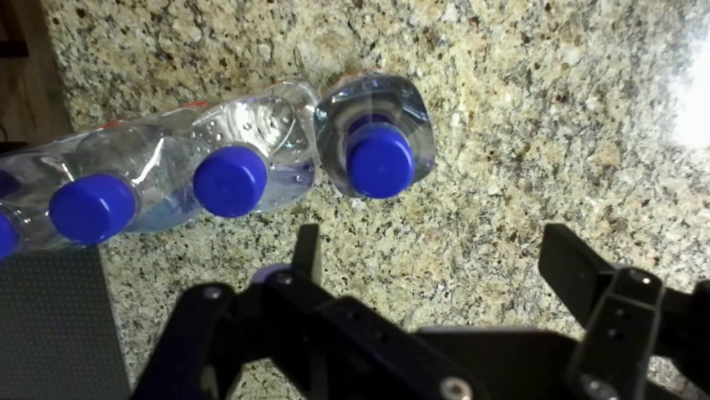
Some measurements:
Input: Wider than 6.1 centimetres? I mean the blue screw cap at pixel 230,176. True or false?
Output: false
